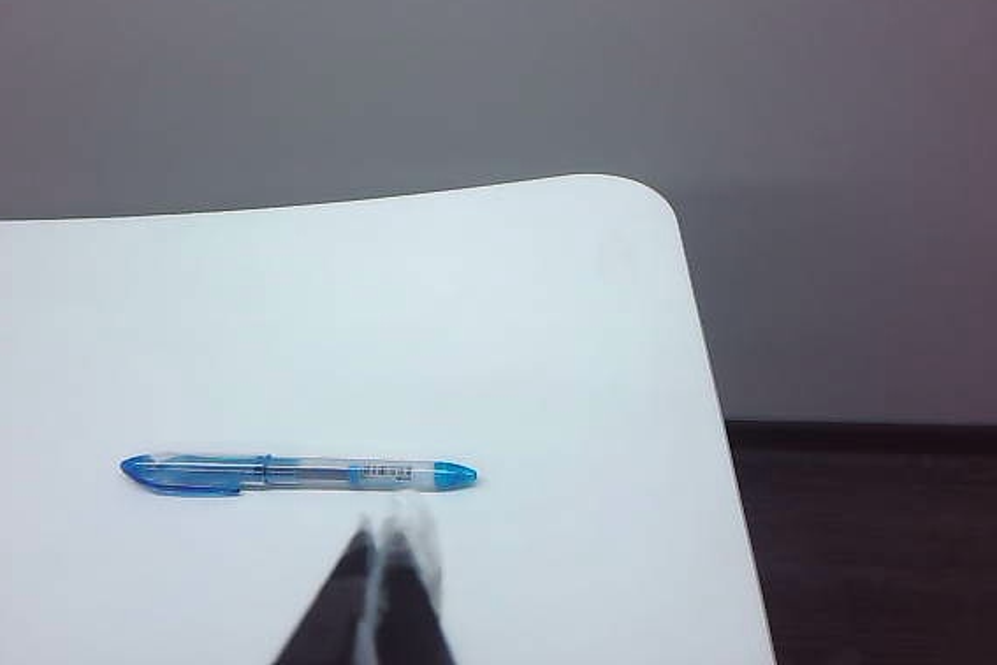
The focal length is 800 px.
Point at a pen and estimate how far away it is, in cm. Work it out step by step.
Position in the image: (301, 472)
Edges: (127, 475), (477, 475)
Apparent size = 477 − 127 = 350 px
Actual size ≈ 15.0 cm
Distance = focal length × actual size / apparent size = 800 × 15.0 / 350 = 34.3 cm
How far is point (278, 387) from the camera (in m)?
0.375
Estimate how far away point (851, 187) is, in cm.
81.1
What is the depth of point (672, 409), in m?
0.340
